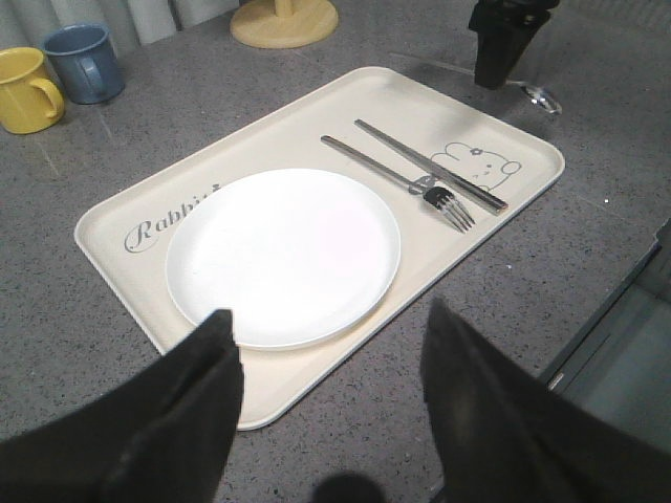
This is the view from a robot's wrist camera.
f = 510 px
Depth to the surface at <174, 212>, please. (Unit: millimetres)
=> about 464 mm
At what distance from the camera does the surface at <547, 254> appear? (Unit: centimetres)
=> about 40.4 cm
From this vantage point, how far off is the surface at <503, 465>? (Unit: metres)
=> about 0.078 m
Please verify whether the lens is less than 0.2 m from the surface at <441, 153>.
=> no
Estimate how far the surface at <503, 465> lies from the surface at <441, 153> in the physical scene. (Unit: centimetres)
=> about 43.8 cm
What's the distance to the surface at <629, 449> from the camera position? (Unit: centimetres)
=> about 6.8 cm
